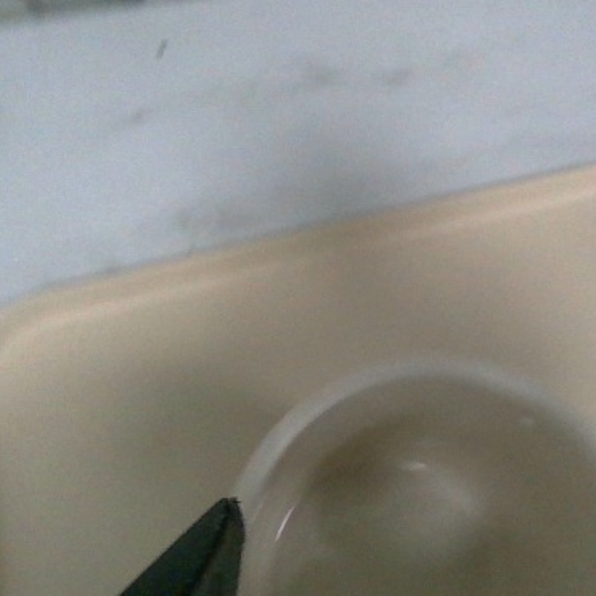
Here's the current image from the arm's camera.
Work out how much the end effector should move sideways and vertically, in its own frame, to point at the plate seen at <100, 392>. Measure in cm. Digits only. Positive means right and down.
-10.6, 5.3
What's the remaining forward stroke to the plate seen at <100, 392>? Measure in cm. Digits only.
11.9
